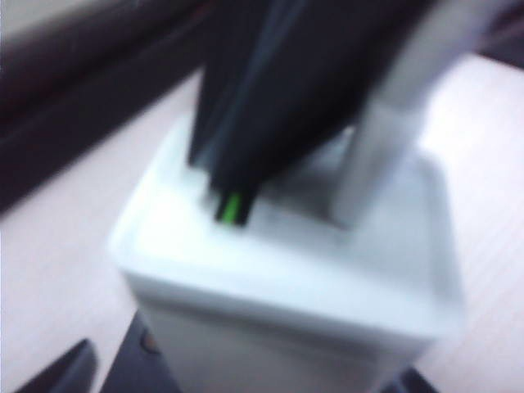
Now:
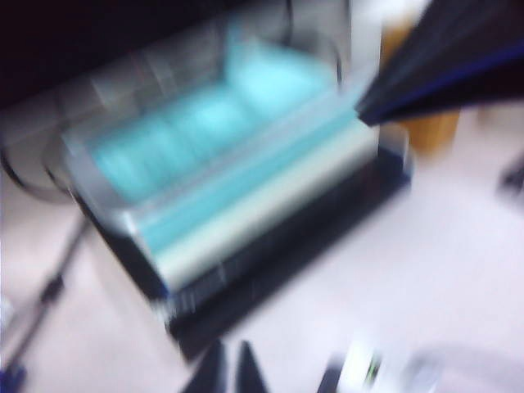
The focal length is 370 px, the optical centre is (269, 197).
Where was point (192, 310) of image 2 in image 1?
out of view
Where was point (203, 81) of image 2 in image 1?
out of view
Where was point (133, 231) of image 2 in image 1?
out of view
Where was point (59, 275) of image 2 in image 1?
out of view
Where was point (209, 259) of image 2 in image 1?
out of view
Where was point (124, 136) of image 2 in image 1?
out of view
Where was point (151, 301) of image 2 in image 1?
out of view
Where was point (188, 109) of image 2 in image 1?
out of view
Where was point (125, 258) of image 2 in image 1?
out of view
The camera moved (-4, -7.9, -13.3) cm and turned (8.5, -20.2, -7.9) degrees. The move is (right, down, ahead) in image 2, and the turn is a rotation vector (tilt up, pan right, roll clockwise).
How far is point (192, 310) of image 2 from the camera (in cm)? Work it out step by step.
In image 1: out of view, so can't triangulate
Estimated depth ≈ 28.4 cm
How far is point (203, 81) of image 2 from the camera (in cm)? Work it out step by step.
In image 1: out of view, so can't triangulate
Estimated depth ≈ 42.3 cm
